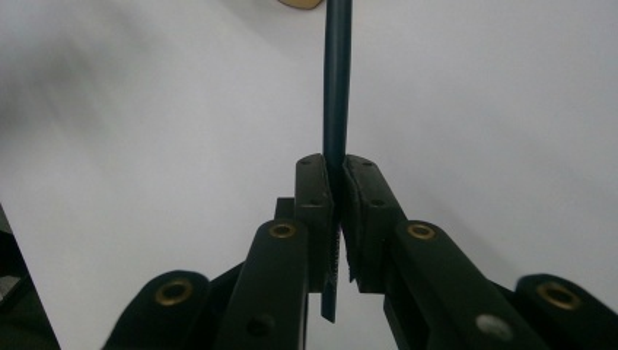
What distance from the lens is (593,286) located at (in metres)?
0.152

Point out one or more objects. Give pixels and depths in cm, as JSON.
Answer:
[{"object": "dark pencil", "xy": [337, 88], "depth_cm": 7.8}]

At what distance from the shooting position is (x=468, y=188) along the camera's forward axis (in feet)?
0.586

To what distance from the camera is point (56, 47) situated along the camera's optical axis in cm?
29.5

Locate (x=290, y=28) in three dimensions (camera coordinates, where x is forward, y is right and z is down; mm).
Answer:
(244, -14, -113)

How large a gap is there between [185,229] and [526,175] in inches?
8.13

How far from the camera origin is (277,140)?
0.214 metres

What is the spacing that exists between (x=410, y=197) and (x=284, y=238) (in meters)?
0.131

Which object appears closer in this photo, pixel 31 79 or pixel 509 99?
pixel 509 99

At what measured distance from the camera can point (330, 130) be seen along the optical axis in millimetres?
82

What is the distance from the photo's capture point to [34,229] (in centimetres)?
23.2

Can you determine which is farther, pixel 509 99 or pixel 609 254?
pixel 509 99

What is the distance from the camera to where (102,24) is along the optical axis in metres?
0.292

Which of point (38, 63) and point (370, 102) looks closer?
point (370, 102)

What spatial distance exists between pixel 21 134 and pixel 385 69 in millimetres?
303

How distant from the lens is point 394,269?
7.2cm

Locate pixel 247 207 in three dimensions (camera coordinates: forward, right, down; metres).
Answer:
(0.203, -0.039, 0.021)

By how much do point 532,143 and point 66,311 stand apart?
0.306 meters
